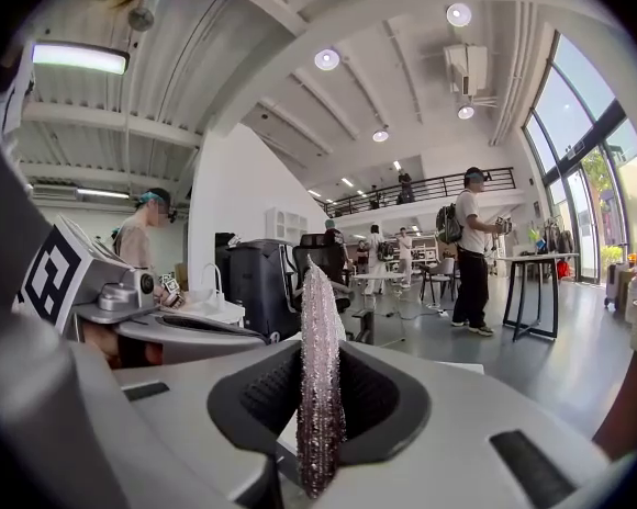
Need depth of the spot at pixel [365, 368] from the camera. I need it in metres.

0.068

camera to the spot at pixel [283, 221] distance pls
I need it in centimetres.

324.5

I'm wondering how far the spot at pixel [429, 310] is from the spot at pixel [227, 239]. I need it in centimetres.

302.8

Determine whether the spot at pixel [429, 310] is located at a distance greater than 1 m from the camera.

Yes

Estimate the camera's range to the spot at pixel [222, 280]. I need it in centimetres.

182.4

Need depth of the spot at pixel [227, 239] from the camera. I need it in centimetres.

204.4

